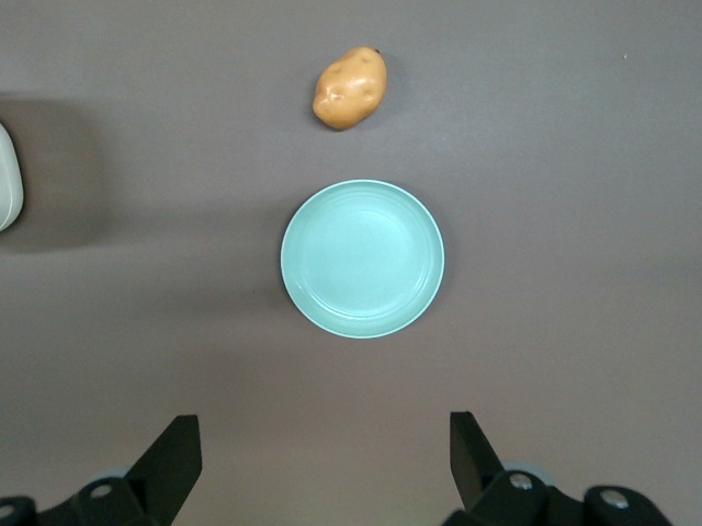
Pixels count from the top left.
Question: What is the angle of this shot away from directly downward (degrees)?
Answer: 13

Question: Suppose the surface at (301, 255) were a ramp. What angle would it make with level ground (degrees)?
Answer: 11

